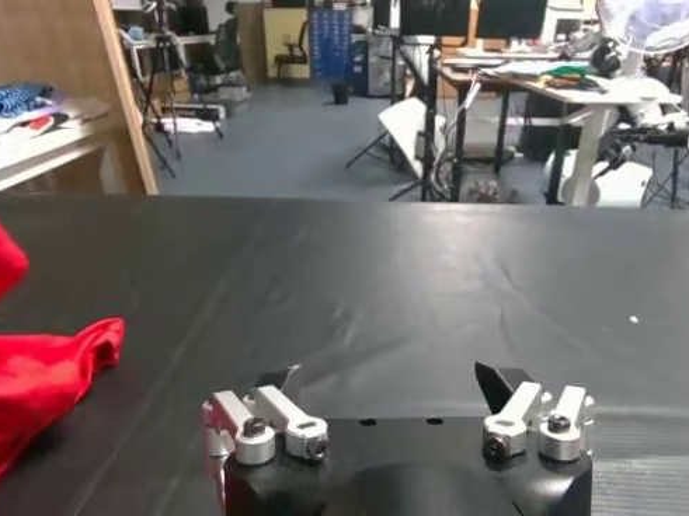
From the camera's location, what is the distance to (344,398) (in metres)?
0.301

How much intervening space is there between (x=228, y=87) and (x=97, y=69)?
16.056 ft

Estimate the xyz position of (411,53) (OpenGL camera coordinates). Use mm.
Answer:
(518, 1555, -3515)

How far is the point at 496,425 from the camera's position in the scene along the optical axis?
15.1cm

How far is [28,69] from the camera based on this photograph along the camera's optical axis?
4.408 feet

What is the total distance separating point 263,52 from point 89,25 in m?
6.356

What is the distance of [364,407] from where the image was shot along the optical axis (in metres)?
0.294

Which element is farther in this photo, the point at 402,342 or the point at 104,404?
the point at 402,342

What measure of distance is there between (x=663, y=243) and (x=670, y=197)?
271.4 centimetres

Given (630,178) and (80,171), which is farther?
(630,178)

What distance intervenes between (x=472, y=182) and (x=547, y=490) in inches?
118.34

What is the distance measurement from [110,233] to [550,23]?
5018 mm

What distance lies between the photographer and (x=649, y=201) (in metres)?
2.629

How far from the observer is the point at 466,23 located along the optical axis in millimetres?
1861

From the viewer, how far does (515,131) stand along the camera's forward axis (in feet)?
12.661

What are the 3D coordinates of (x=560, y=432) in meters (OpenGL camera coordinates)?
(0.070, -0.057, -0.144)

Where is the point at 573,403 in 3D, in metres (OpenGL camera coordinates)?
(0.085, -0.054, -0.166)

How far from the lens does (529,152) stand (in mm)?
3614

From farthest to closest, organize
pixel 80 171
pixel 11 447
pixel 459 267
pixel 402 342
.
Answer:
pixel 80 171, pixel 459 267, pixel 402 342, pixel 11 447

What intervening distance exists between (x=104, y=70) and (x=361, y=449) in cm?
153.2

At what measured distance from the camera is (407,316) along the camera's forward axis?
37.9 cm

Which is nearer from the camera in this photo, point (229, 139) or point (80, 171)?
point (80, 171)

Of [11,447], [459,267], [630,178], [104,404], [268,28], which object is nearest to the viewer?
[11,447]
